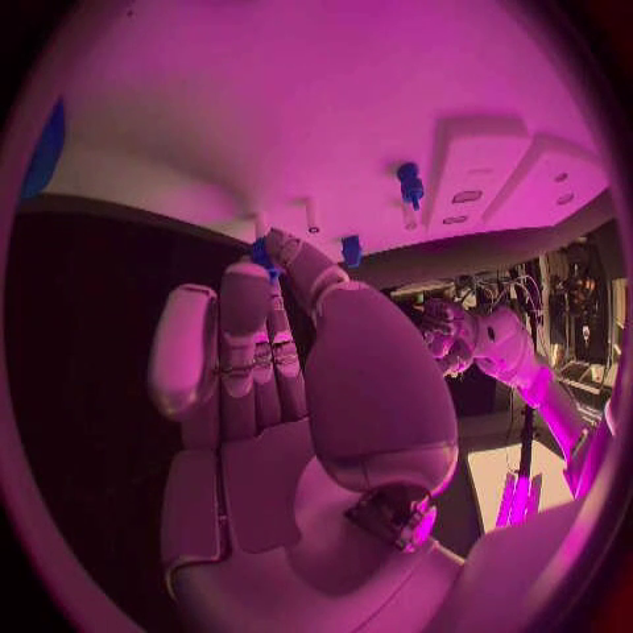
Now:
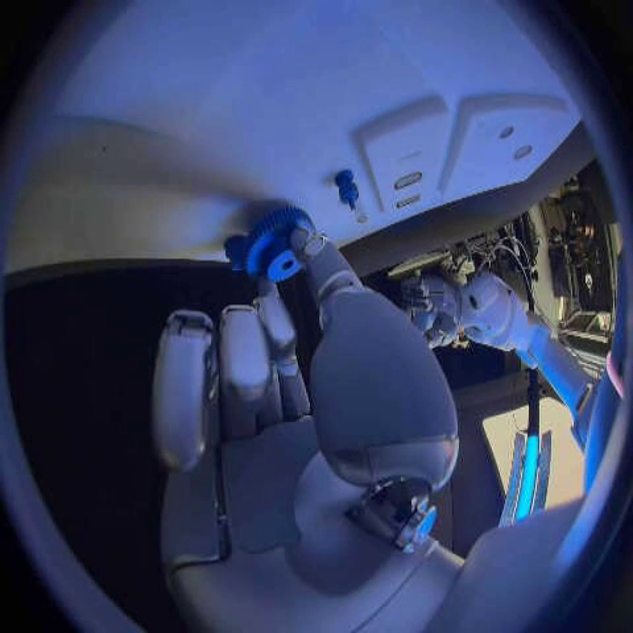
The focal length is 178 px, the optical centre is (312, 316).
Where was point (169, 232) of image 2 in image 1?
[180, 178]
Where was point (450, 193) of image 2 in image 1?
[492, 222]
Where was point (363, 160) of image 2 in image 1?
[437, 157]
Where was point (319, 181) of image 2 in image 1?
[382, 167]
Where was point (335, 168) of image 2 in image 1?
[404, 157]
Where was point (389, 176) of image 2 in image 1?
[454, 185]
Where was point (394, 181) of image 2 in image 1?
[456, 193]
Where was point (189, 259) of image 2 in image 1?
[198, 226]
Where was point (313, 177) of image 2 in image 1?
[376, 161]
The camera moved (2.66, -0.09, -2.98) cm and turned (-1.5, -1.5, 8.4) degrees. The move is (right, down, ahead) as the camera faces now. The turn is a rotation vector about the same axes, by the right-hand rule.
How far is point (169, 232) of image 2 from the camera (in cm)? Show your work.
In image 1: (180, 178)
Lens distortion: too large to triangulate
Estimated depth ~ 9.7 cm
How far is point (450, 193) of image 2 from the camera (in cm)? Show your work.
In image 1: (492, 222)
Lens distortion: too large to triangulate
Estimated depth ~ 14.4 cm
